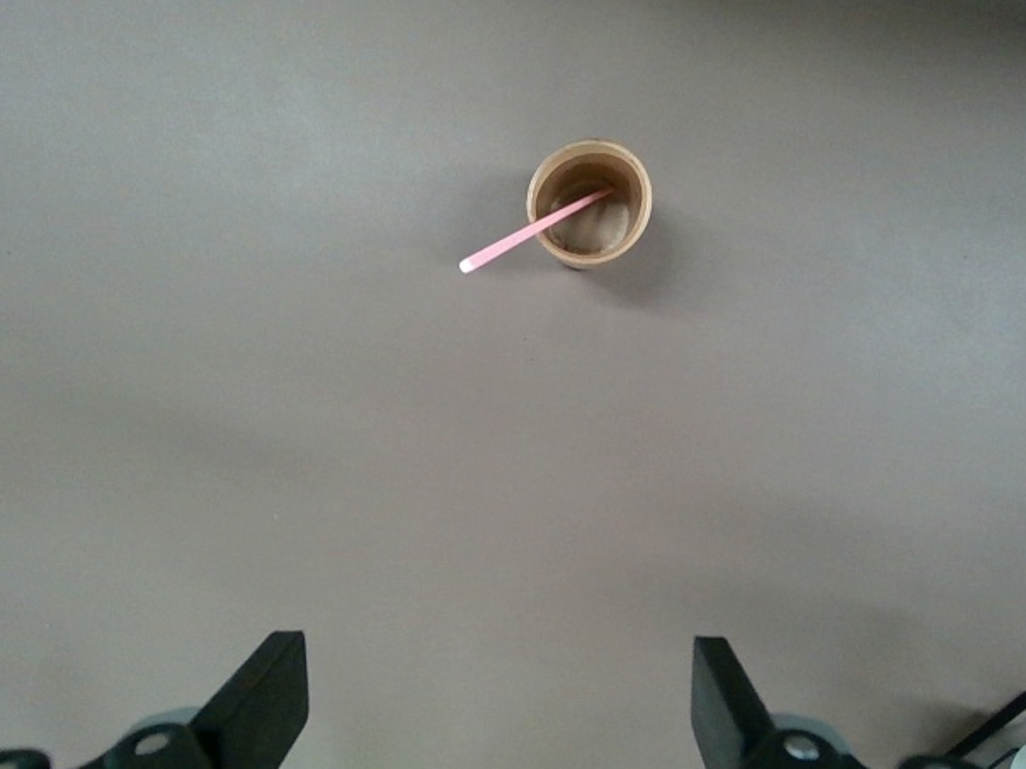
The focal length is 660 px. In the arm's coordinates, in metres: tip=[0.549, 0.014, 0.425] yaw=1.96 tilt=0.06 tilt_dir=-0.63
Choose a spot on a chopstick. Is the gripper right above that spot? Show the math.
Chopstick: pixel (519, 237)
Where the gripper would land: (556, 407)
Error right in the image ≈ -0.017 m
Error up in the image ≈ 0.129 m
Image right, in the arm's axes = (cos(yaw), sin(yaw)) = (cos(1.96), sin(1.96)) = (-0.379, 0.925)
Image up, in the arm's axes = (-sin(yaw), cos(yaw)) = (-0.925, -0.379)
Move = error right × image right + error up × image up = -0.017 × (-0.379, 0.925) + 0.129 × (-0.925, -0.379) = (-0.113, -0.065) m
New position = tip + move = (0.549, 0.014) + (-0.113, -0.065) = (0.436, -0.051) m
Length of the move = √((-0.113)² + (-0.065)²) = 0.130 m
Lined up (within 0.02 m)? 0.130 ≥ 0.02, so no
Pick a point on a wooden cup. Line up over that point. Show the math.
Wooden cup: pixel (589, 203)
Where the gripper would land: (556, 407)
Error right in the image ≈ 0.029 m
Error up in the image ≈ 0.164 m
Image right, in the arm's axes = (cos(yaw), sin(yaw)) = (cos(1.96), sin(1.96)) = (-0.379, 0.925)
Image up, in the arm's axes = (-sin(yaw), cos(yaw)) = (-0.925, -0.379)
Move = error right × image right + error up × image up = 0.029 × (-0.379, 0.925) + 0.164 × (-0.925, -0.379) = (-0.163, -0.035) m
New position = tip + move = (0.549, 0.014) + (-0.163, -0.035) = (0.386, -0.021) m
Length of the move = √((-0.163)² + (-0.035)²) = 0.167 m
Lined up to begin with (within 0.02 m)? 0.167 ≥ 0.02, so no
